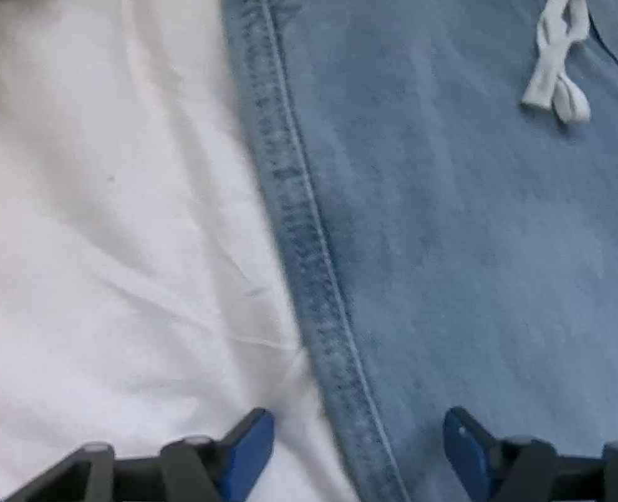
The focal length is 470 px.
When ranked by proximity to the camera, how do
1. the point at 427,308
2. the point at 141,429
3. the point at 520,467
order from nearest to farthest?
the point at 520,467
the point at 141,429
the point at 427,308

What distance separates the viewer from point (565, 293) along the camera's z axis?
0.569 ft

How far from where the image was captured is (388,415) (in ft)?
0.460

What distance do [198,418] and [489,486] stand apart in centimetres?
9.1

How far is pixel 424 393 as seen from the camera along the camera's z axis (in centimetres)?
14.7

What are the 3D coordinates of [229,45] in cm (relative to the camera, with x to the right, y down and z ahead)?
(-3.1, -7.6, 15.6)

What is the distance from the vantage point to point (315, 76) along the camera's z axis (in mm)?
154

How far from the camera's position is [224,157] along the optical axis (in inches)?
5.96

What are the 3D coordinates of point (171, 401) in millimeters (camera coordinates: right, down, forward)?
(-45, 47, 136)

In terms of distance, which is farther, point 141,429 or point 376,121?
point 376,121

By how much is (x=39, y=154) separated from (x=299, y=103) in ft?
0.302

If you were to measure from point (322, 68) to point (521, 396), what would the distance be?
0.145 metres

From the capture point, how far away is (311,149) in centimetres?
14.7

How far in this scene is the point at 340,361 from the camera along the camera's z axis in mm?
141

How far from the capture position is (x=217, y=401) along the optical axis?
0.458ft

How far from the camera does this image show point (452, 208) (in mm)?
168

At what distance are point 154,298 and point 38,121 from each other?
77 millimetres

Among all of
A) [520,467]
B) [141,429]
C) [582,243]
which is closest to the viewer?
[520,467]

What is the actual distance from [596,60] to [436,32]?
11.6 cm

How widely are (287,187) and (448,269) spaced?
6.6 cm

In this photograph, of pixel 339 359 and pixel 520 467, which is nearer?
pixel 520 467

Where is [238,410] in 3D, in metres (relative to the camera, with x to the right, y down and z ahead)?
(-0.023, 0.051, 0.140)
